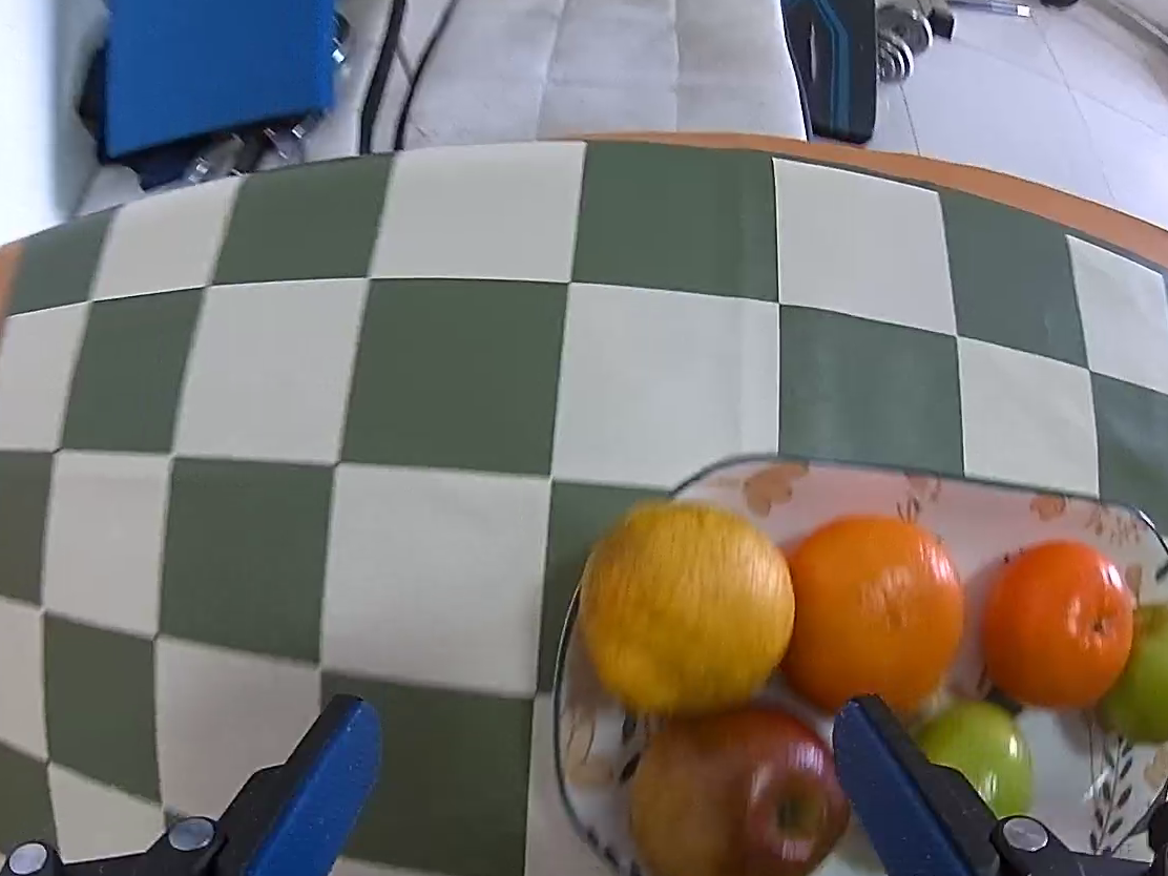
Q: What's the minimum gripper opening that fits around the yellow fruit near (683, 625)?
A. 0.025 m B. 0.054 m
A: B
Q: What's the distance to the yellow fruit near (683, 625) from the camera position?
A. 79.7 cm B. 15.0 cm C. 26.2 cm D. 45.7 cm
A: B
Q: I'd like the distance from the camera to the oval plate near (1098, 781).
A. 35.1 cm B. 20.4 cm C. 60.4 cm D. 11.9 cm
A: B
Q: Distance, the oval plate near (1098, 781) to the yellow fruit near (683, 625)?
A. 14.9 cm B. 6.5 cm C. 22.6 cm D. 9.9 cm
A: C
